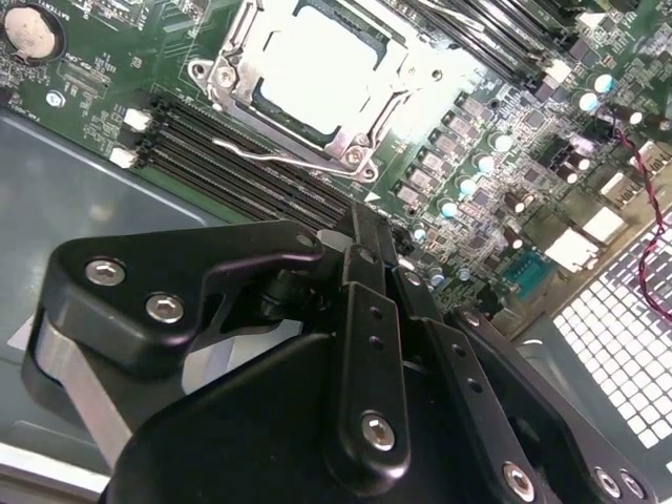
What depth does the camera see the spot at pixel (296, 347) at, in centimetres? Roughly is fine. Estimated at 8 centimetres.
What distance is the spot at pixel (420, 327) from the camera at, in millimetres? I'd estimate 102 millimetres.
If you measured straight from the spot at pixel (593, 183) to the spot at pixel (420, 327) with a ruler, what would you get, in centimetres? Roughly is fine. That's roughly 17 centimetres.
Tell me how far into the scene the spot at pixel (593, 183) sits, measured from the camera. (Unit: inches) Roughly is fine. Its depth is about 8 inches.
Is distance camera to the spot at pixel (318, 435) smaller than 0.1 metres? Yes
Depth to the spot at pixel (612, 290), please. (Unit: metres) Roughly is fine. Depth: 0.20 metres.
